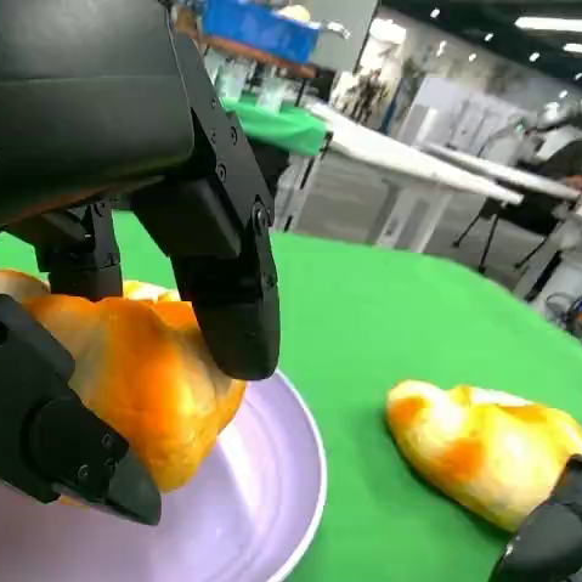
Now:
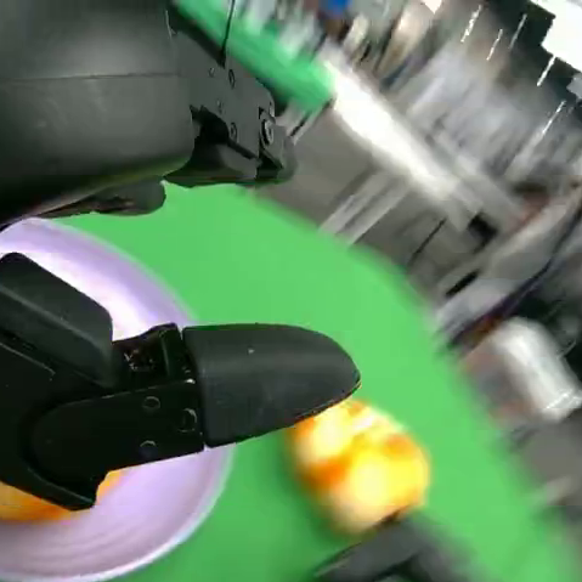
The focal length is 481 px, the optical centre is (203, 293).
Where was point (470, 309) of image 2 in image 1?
[562, 305]
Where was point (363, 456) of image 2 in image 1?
[493, 425]
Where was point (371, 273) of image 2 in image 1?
[430, 272]
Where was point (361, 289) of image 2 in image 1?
[425, 287]
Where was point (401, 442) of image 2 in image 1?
[535, 406]
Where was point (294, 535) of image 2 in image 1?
[446, 547]
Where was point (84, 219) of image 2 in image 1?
hidden
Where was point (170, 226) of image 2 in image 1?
hidden
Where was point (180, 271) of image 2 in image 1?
hidden
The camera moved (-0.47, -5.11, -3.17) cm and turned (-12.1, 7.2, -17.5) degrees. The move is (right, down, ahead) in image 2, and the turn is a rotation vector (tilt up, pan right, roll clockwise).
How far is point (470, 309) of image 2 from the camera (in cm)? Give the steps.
Match in image 1: (562, 305)
Lens distortion: too large to triangulate
Estimated depth ≈ 255.9 cm
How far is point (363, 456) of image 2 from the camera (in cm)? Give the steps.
Match in image 1: (493, 425)
Lens distortion: small
Corrected for the turn = (493, 425) rotated by (12.1, -7.2, 17.5) degrees = (373, 380)
Shift in y = 380 - 456 = -76 px
Pixels from centre = 380 - 293 = 87 px
Depth = (focal length × move down - pixels from centre × move ahead) / shift = (481 × (-5.11) - 87 × (-3.17)) / (-76) = (-2457.91 - (-275.79)) / (-76) = -2182.12 / (-76) = 28.7 cm
